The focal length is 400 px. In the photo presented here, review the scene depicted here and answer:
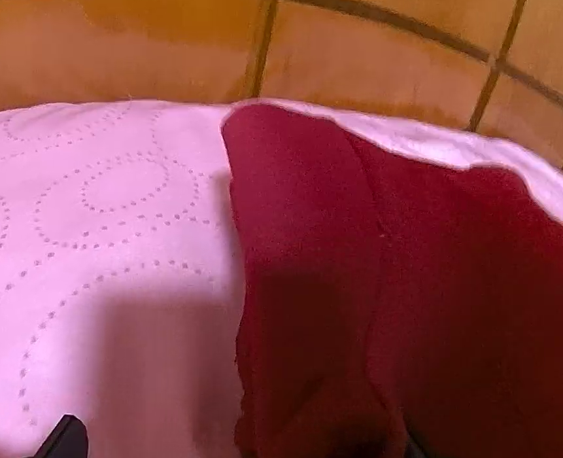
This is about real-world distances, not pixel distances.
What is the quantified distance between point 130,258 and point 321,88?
14.17 inches

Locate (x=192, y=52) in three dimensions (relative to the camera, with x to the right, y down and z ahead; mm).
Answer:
(-83, -185, 381)

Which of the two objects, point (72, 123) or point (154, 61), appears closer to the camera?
point (72, 123)

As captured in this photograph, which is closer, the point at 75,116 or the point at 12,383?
the point at 12,383

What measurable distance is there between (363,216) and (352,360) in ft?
0.226

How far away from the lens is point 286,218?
0.505 ft

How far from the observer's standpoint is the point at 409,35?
1.475ft

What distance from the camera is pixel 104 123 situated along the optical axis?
0.288 m

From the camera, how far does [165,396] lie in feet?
0.425

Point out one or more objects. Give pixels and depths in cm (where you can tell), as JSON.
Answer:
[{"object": "dark red garment", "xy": [460, 295]}, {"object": "wooden panelled headboard", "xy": [164, 6], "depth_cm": 33.9}]

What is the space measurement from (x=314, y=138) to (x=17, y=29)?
30.5 cm

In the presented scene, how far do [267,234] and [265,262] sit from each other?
0.044 feet

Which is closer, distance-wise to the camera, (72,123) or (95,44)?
(72,123)

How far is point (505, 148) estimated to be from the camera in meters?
0.556

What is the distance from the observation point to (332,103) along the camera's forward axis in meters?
0.484

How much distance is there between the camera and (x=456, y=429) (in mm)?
117

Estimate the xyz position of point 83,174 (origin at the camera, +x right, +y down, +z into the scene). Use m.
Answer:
(-0.121, -0.039, 0.230)

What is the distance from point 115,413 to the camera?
119 millimetres
